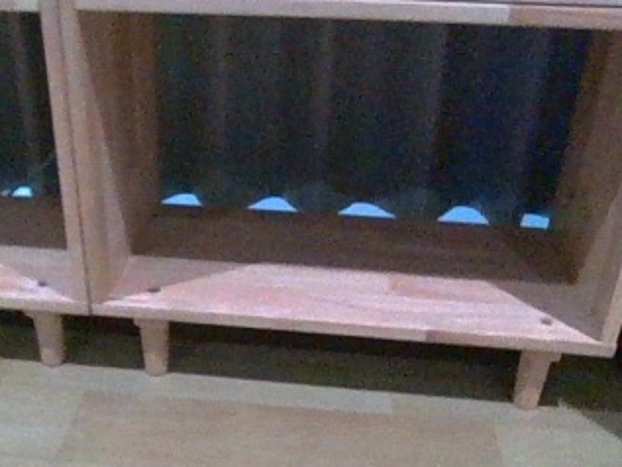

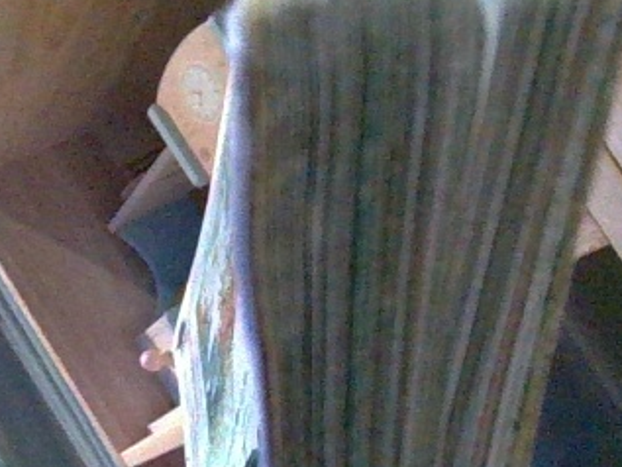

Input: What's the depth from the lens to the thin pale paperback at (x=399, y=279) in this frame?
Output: 6.1 centimetres.
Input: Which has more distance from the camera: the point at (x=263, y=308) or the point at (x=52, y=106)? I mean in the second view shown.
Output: The point at (x=52, y=106).
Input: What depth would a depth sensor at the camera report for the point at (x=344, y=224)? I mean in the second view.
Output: 6.0 centimetres.
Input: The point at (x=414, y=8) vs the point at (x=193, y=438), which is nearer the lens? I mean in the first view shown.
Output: The point at (x=414, y=8).
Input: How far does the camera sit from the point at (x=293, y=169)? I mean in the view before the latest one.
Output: 117.2 centimetres.
